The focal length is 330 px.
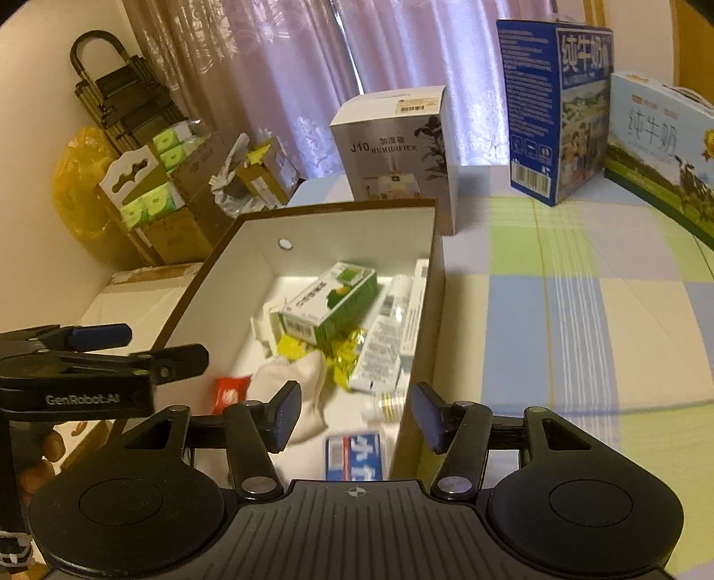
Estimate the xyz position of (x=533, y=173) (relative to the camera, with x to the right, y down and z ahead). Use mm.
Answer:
(264, -203, 420)

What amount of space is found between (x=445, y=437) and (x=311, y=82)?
5.016 feet

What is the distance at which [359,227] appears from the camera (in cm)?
36.2

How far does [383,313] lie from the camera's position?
13.92 inches

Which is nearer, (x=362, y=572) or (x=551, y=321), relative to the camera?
(x=362, y=572)

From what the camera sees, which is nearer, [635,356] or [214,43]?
[635,356]

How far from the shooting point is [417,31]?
36.82 inches

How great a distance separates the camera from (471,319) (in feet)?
1.141

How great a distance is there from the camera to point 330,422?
1.024 feet

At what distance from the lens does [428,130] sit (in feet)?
1.070

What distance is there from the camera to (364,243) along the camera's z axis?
1.243 ft

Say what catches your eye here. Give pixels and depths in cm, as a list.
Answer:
- checked cloth [558,312]: 32.0 cm
- white sock [310,377]: 30.2 cm

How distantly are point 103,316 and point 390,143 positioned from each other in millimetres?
1349

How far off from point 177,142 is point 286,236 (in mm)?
1070

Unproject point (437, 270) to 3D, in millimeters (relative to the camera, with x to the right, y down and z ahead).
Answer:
(74, -35, 299)

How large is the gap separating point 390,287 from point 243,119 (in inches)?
58.72

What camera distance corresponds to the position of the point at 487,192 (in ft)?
1.587

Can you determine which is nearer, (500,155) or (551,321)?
(551,321)
